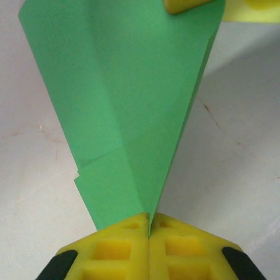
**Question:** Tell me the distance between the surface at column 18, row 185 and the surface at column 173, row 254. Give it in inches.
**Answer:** roughly 4.0 inches

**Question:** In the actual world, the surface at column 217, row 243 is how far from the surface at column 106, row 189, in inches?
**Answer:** Somewhere around 2.5 inches.

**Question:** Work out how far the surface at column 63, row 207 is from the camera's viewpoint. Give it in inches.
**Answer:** 5.0 inches.

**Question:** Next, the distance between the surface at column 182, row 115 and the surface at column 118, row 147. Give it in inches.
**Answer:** The distance is about 1.4 inches.

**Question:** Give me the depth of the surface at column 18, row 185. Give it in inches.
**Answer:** Looks like 5.2 inches.

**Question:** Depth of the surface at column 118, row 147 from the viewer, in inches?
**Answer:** The camera is 4.6 inches from the surface at column 118, row 147.

